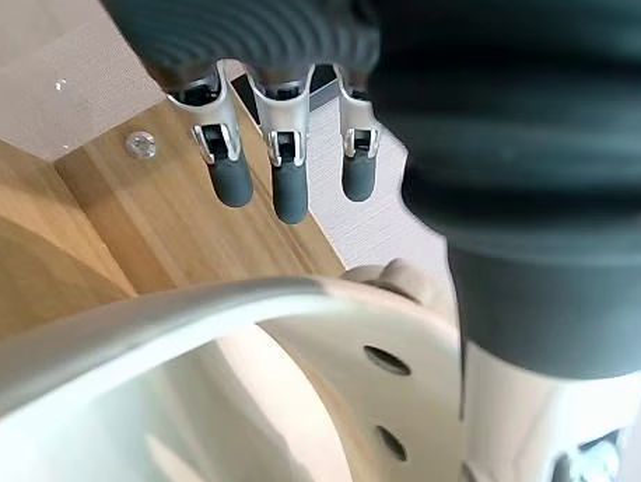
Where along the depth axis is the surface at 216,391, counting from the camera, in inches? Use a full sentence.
Looking through the camera, the surface at 216,391 is about 5 inches away.
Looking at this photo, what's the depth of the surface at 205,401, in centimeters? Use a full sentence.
The estimated depth of the surface at 205,401 from the camera is 12 centimeters.
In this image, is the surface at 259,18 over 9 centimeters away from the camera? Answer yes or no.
no
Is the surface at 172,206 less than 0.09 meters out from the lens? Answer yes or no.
no
